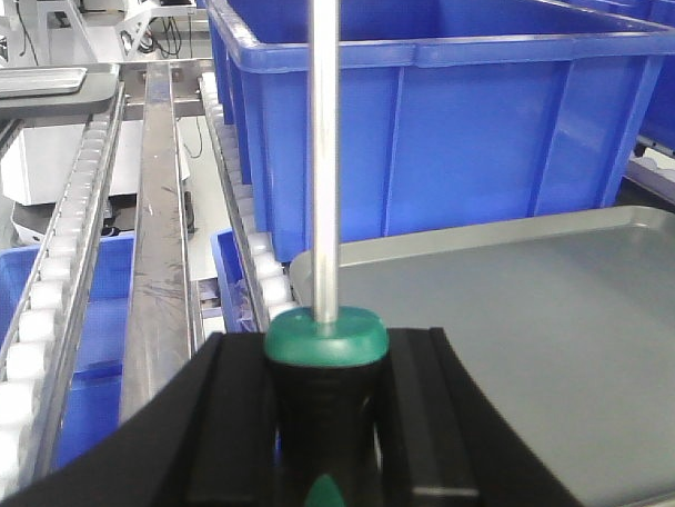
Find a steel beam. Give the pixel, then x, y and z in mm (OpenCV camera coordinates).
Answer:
(161, 241), at (-137, -9, 424)

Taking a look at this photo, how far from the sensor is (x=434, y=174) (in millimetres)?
435

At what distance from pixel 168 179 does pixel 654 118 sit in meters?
0.577

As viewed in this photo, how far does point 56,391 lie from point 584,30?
1.746 feet

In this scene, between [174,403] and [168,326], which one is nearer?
[174,403]

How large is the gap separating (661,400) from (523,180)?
0.204 metres

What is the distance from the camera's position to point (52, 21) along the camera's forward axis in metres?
1.473

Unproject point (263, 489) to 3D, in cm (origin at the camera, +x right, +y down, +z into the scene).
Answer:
(-1.0, 3.1, 7.2)

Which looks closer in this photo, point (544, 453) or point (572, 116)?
point (544, 453)

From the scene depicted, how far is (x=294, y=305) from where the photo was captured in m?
0.393

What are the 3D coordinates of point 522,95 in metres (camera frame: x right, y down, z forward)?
(0.140, -0.120, 0.416)

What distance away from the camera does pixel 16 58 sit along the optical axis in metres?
1.459

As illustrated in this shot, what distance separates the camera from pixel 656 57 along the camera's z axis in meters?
0.430

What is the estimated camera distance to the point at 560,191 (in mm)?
480

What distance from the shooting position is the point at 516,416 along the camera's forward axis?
1.021 ft

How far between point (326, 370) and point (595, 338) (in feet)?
1.052

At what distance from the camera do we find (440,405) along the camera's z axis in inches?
3.50

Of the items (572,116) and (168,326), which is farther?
(572,116)
